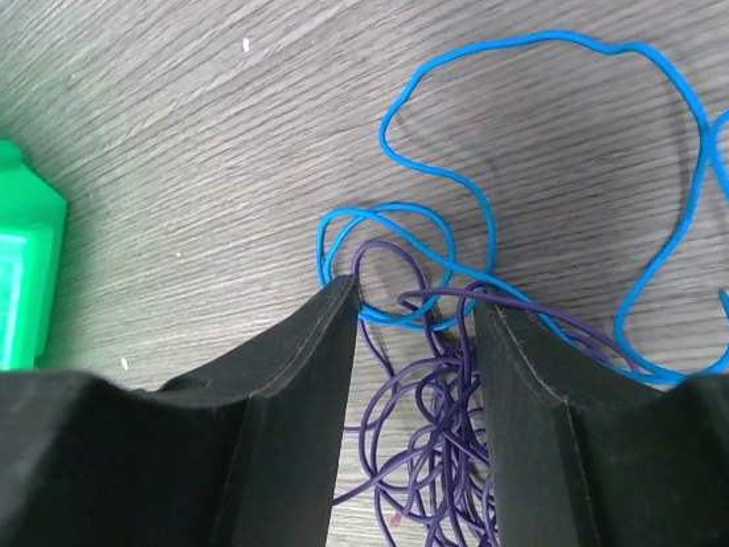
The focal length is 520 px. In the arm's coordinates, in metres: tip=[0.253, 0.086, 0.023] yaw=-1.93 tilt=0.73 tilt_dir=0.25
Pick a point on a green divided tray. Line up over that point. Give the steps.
Green divided tray: at (32, 209)
Spot straight below the gripper: (427, 282)
Gap right in the image ≈ -0.174 m
Gap up in the image ≈ 0.005 m
Image right, in the arm's axes = (cos(yaw), sin(yaw)) = (cos(-1.93), sin(-1.93)) = (-0.352, -0.936)
Image up, in the arm's axes = (-sin(yaw), cos(yaw)) = (0.936, -0.352)
Move = gap right × image right + gap up × image up = -0.174 × (-0.352, -0.936) + 0.005 × (0.936, -0.352) = (0.066, 0.161) m
Goal = tip + move = (0.253, 0.086) + (0.066, 0.161) = (0.319, 0.247) m
Distance to move = √(0.066² + 0.161²) = 0.174 m
Already lined up (within 0.02 m)? 0.174 ≥ 0.02, so no
